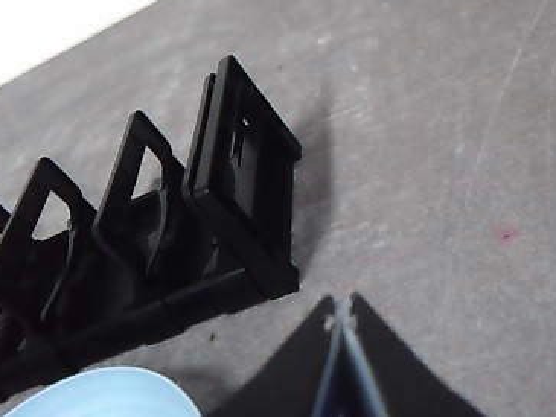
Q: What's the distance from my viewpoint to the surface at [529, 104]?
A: 342 mm
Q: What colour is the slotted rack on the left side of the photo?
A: The slotted rack is black.
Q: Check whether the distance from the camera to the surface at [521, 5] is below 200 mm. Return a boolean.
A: false
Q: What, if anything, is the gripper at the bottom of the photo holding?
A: The gripper does not appear to be holding anything.
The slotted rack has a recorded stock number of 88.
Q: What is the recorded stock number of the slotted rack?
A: The recorded stock number of the slotted rack is 88.
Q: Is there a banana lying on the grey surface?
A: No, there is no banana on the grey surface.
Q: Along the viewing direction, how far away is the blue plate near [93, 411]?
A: 360 mm
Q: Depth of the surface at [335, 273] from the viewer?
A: 342 mm
